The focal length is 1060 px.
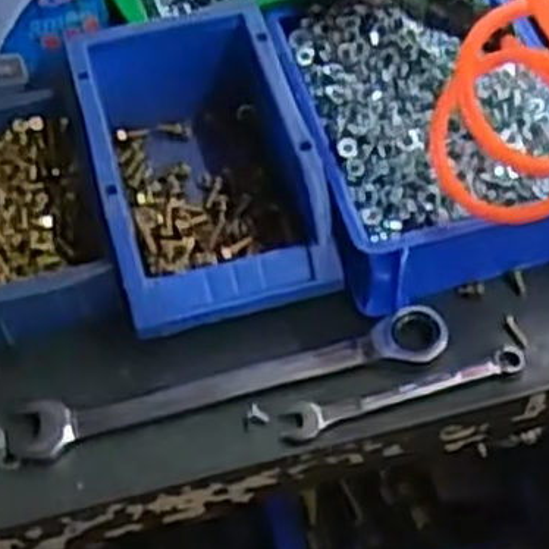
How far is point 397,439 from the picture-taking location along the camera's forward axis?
542 mm

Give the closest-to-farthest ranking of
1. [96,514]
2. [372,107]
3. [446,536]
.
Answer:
[96,514] → [372,107] → [446,536]

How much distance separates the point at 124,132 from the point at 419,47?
0.189 m

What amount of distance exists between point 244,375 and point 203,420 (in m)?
0.033

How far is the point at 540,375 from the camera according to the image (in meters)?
0.549

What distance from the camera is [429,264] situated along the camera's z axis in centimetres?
58.6

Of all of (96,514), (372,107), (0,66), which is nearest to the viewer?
(96,514)

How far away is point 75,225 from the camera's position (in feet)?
1.955

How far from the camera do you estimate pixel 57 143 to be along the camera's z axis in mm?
629

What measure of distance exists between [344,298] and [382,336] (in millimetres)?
33

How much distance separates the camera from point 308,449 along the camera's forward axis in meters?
0.529

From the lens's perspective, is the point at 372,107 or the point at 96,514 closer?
the point at 96,514

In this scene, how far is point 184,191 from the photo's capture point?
63.4 cm

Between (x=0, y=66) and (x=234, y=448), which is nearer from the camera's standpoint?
(x=234, y=448)

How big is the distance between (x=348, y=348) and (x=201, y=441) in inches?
3.55

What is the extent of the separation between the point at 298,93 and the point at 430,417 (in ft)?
0.636

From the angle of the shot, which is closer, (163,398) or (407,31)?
(163,398)

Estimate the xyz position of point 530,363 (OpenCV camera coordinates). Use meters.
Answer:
(0.135, 0.047, 0.553)

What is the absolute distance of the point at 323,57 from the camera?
613 mm

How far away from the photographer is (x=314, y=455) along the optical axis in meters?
0.528

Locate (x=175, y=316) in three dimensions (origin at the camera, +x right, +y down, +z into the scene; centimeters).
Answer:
(-5.1, 2.2, 55.2)

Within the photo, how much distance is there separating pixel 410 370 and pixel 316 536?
408 mm

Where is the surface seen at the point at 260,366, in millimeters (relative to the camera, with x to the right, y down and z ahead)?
(-7, 48, 560)
